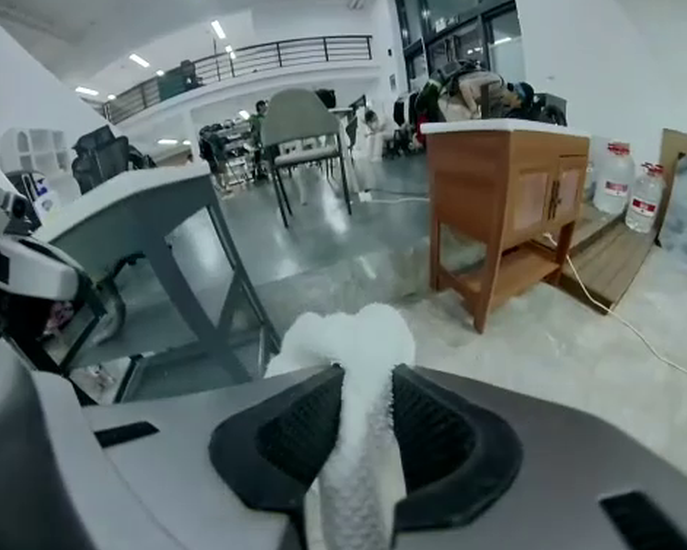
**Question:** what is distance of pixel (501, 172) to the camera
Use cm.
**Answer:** 46.1 centimeters from the camera.

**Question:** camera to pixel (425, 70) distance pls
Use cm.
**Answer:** It's roughly 358.4 centimeters from the lens.

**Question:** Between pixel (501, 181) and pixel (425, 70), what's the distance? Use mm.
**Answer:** Around 5576 millimeters, point to point.

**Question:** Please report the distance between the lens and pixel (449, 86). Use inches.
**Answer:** I'd say 53.9 inches.

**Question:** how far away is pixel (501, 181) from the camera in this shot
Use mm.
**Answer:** About 473 millimeters from the camera.

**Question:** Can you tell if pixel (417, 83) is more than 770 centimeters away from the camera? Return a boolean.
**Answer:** false

